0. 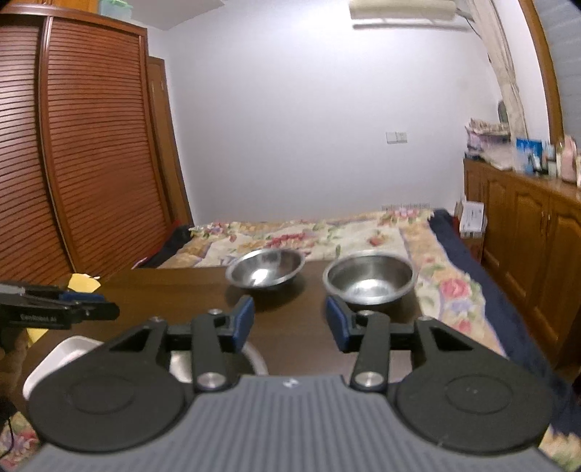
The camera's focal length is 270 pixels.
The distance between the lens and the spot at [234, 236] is 1.48 m.
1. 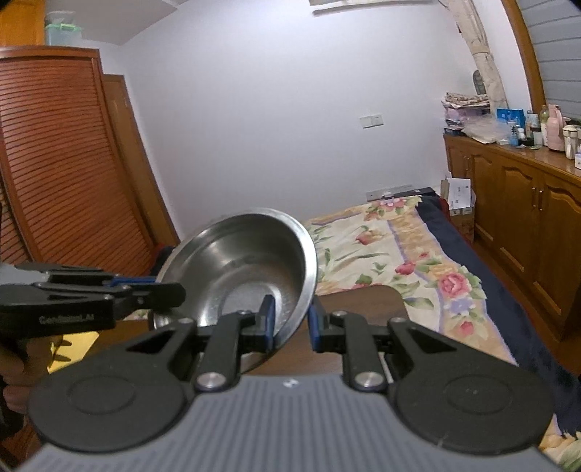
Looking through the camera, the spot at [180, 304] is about 0.17 m away.
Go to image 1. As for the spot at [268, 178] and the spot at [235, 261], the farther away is the spot at [268, 178].
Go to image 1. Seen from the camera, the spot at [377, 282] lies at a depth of 0.86 m.
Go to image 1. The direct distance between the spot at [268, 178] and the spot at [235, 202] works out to 0.36 m.
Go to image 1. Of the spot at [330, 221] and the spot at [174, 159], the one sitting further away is the spot at [174, 159].
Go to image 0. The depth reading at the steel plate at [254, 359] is 0.21 m.
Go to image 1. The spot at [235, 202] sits 2.25 m from the camera.
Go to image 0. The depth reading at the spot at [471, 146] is 1.68 m.
